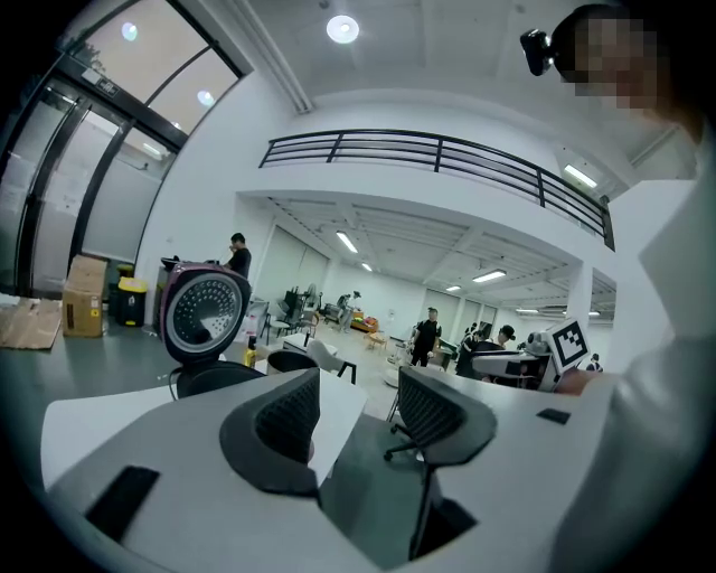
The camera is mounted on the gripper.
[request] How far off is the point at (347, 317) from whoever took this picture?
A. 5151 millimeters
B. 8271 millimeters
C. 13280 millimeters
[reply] A
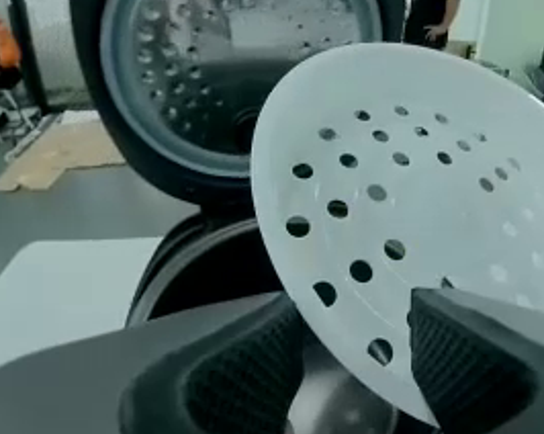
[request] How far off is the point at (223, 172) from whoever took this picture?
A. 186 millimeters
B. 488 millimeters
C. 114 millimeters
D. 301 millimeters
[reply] D
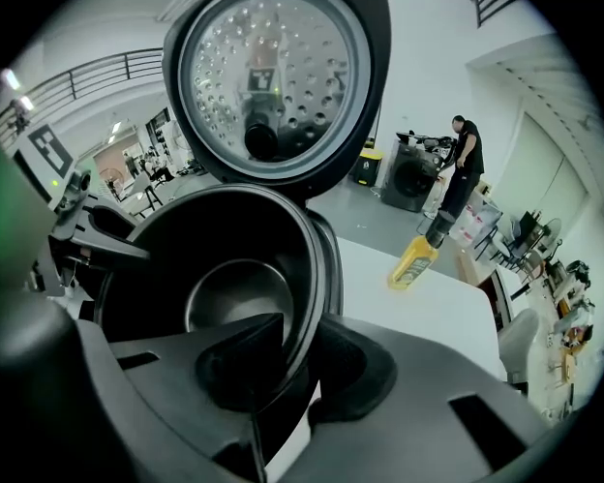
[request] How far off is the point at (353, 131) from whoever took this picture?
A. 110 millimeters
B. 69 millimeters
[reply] A
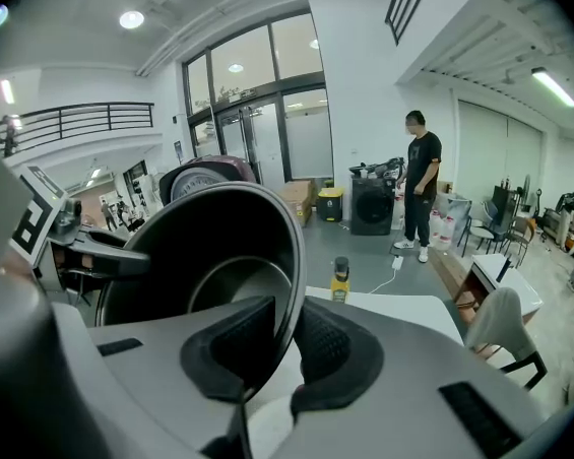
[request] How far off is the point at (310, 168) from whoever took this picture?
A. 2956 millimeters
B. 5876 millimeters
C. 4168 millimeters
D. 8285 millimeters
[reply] A
